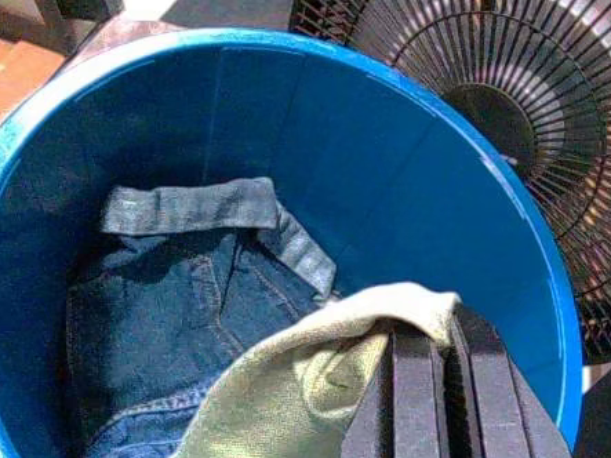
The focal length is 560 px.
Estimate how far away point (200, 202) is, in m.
0.384
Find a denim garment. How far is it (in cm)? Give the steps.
Pixel: (211, 268)
Edge pixels: (71, 399), (272, 189)
Apparent size = √((272 − 71)² + (399 − 189)²) = 291 px
True size ≈ 18.6 cm
Distance from the camera = focal length × true size ÷ apparent size = 560 × 18.6 ÷ 291 = 35.8 cm
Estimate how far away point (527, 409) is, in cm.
7.7
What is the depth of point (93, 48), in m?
1.045
